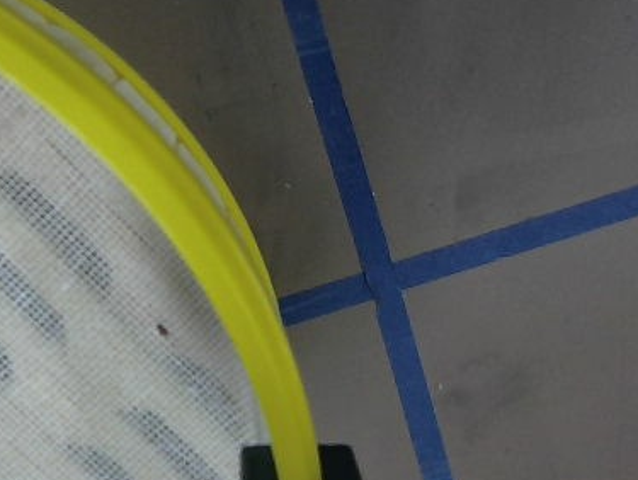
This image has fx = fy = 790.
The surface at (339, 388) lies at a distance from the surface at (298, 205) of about 0.064 m.
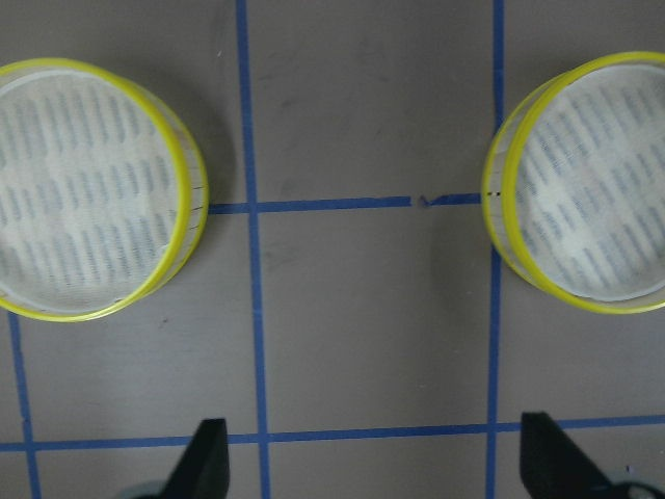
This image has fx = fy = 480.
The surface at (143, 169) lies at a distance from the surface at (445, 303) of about 0.312 m.
